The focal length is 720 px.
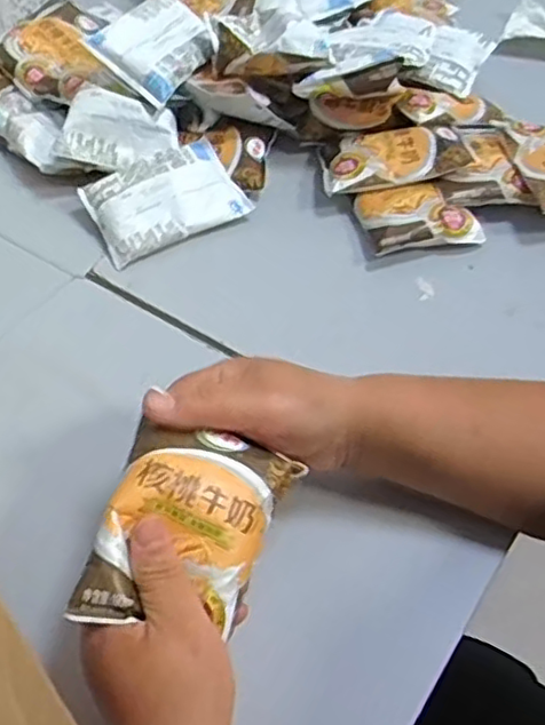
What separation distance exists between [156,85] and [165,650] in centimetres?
51.1

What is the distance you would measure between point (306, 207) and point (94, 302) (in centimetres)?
21.2

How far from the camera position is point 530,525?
43.4 centimetres

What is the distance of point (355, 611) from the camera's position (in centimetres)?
43.5

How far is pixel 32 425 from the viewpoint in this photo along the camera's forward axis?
0.513 meters

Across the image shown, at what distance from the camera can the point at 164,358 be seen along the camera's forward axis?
21.72 inches

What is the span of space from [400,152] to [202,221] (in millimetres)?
186

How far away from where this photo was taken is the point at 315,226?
0.639 metres

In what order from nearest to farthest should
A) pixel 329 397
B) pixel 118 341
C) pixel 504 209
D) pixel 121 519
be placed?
1. pixel 121 519
2. pixel 329 397
3. pixel 118 341
4. pixel 504 209

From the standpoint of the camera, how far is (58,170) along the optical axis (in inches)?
26.69

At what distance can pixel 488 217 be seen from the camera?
0.639 meters

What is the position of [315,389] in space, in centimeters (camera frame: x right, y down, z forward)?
(2.4, 1.5, 41.1)

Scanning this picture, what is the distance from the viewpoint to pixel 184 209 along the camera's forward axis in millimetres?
633

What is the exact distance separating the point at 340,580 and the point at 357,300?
0.256m

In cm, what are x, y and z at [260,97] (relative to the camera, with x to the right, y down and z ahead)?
(-1.1, -24.4, 66.0)

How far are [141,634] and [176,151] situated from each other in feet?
1.507

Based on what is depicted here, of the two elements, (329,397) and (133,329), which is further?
(133,329)

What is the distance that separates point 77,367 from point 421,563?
287mm

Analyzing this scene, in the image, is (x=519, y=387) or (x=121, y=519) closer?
(x=121, y=519)

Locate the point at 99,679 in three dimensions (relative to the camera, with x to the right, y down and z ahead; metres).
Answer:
(-0.080, 0.147, 0.331)

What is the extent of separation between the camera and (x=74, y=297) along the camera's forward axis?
0.599 m

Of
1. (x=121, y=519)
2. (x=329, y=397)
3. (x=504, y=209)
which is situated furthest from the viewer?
(x=504, y=209)
